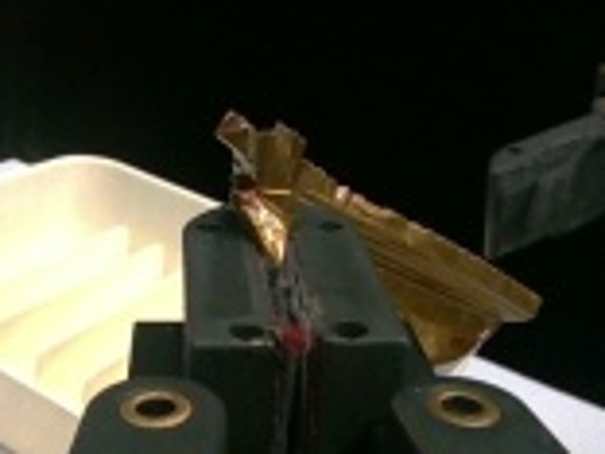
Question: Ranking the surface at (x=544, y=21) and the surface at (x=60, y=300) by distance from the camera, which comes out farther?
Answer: the surface at (x=544, y=21)

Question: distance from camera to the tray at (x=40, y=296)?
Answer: 37.3 cm

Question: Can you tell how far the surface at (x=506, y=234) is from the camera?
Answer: 20.5 cm

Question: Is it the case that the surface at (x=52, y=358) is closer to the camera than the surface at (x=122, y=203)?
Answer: yes

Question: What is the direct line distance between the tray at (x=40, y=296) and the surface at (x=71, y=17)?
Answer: 87.9 cm

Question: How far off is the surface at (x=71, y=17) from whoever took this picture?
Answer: 116.1 cm

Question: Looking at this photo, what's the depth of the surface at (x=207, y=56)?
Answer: 106.7 cm

